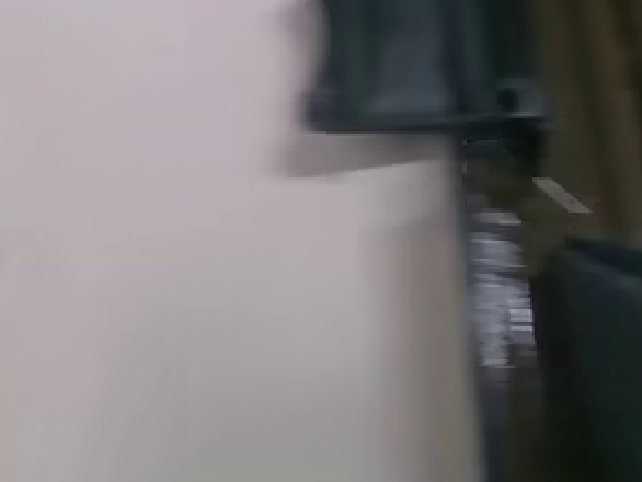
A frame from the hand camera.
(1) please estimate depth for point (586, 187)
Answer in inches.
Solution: 4.6 inches
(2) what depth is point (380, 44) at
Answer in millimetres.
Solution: 128 millimetres
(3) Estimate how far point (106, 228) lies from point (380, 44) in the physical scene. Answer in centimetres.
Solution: 4.8 centimetres
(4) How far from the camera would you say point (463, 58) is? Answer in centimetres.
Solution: 12.5 centimetres
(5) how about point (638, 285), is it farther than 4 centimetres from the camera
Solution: yes
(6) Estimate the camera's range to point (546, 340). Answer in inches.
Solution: 4.0 inches
